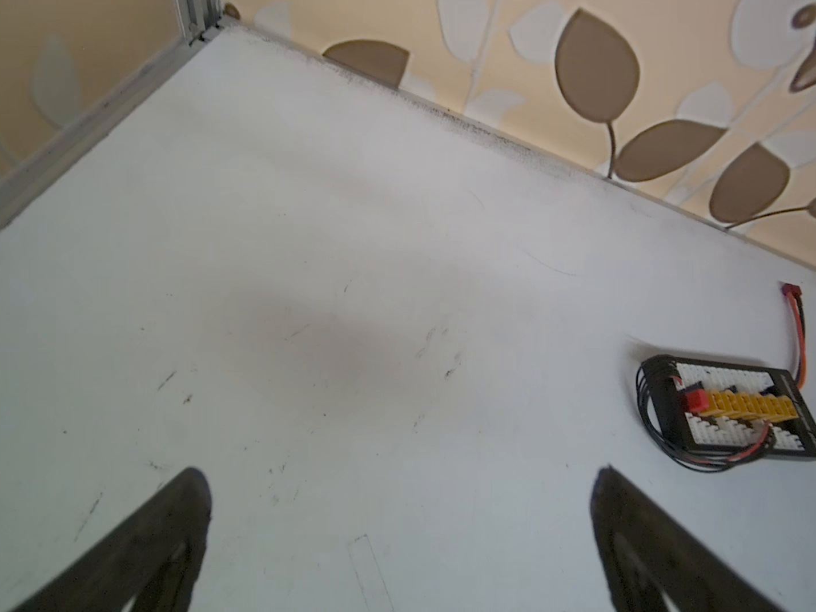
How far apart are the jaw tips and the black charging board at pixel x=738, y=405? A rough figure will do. 33 cm.
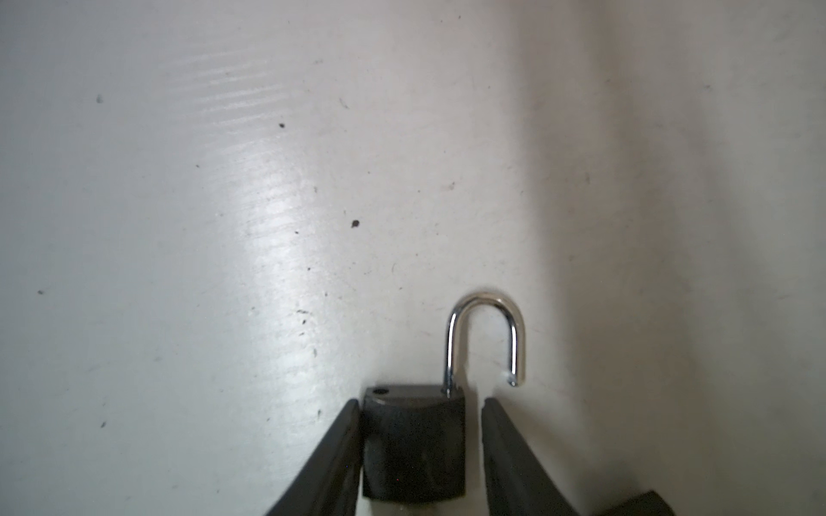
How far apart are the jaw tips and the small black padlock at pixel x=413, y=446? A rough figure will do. 1 cm.
